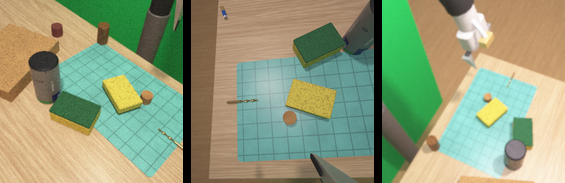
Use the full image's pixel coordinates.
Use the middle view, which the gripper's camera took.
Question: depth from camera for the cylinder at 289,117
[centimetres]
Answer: 28.2 centimetres

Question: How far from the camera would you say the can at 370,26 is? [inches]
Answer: 9.5 inches

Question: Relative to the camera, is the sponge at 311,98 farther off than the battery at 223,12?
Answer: no

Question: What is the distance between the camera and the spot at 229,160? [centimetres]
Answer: 29.1 centimetres

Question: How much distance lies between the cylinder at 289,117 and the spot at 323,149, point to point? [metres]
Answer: 0.105 metres

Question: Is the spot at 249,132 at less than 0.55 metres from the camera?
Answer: yes

